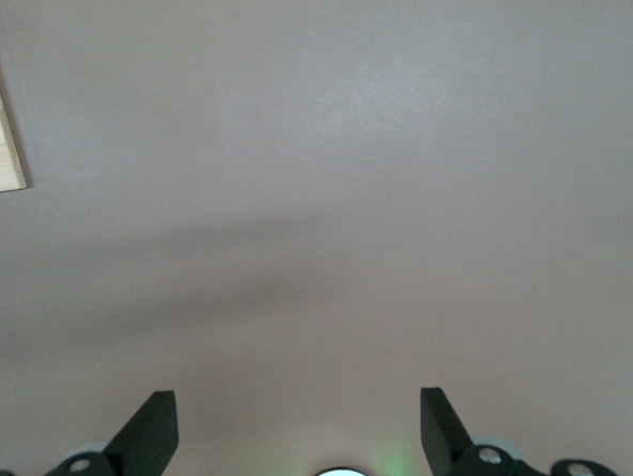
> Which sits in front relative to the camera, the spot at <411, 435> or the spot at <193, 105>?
the spot at <193, 105>
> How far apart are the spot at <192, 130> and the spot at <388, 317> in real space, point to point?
16.3 inches
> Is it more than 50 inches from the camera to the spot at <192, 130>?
no
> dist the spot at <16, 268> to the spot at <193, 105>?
14.6 inches
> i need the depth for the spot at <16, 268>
25.3 inches
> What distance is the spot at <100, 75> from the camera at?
23.1 inches
